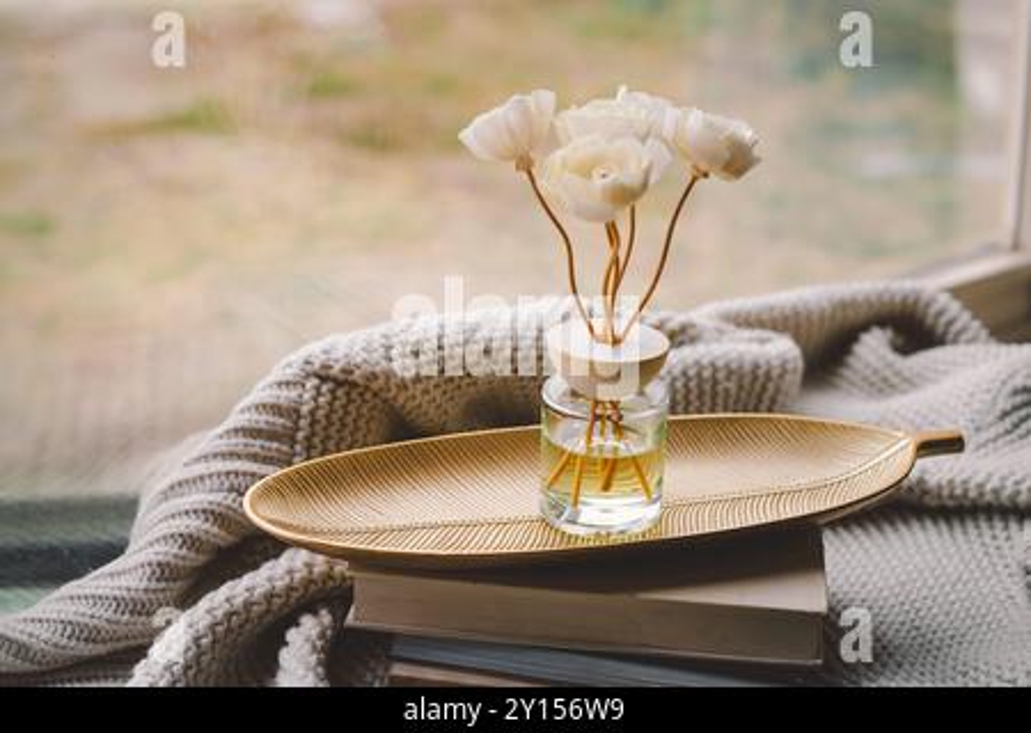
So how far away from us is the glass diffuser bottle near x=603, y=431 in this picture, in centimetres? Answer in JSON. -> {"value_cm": 97.4}
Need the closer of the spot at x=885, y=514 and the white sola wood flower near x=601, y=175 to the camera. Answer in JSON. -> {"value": "white sola wood flower near x=601, y=175"}
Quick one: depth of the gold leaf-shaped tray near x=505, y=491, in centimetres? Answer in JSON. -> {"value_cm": 100.9}
